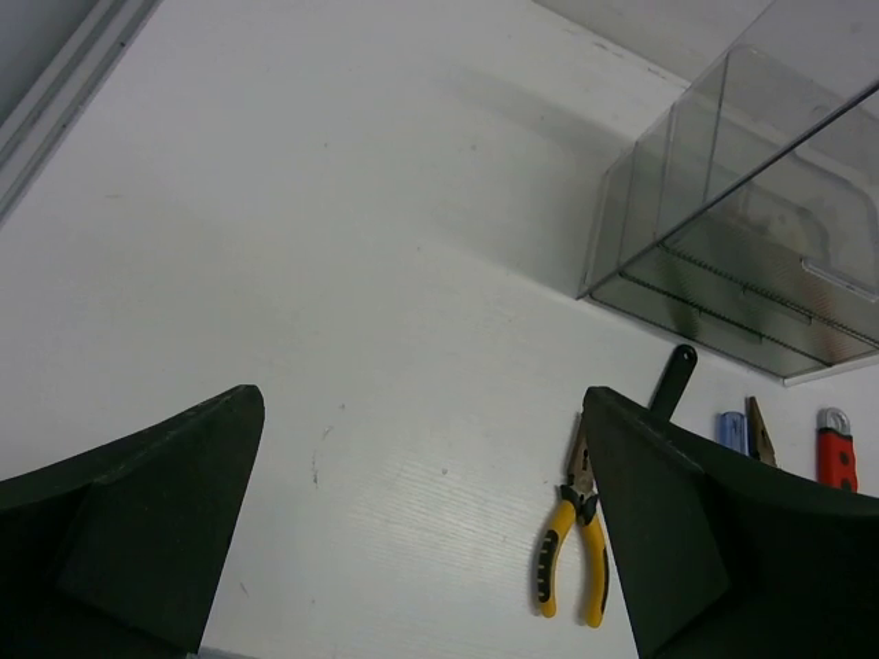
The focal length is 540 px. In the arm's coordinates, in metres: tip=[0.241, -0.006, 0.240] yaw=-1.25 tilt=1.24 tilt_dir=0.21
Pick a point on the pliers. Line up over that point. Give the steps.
Pliers: pixel (578, 497)
Going straight down, the gripper lands at: (331, 476)
Offset right in the picture ≈ 0.192 m
Offset up in the picture ≈ -0.013 m
Picture right, in the arm's axes = (cos(yaw), sin(yaw)) = (cos(-1.25), sin(-1.25)) = (0.315, -0.949)
Picture up, in the arm's axes = (-sin(yaw), cos(yaw)) = (0.949, 0.315)
Move = offset right * picture right + offset up * picture up = 0.192 * (0.315, -0.949) + (-0.013) * (0.949, 0.315) = (0.048, -0.186) m
Goal = tip + move = (0.241, -0.006) + (0.048, -0.186) = (0.289, -0.192) m
Distance to move = sqrt(0.048^2 + (-0.186)^2) = 0.192 m
Lined up to begin with (within 0.02 m)? 0.192 >= 0.02, so no
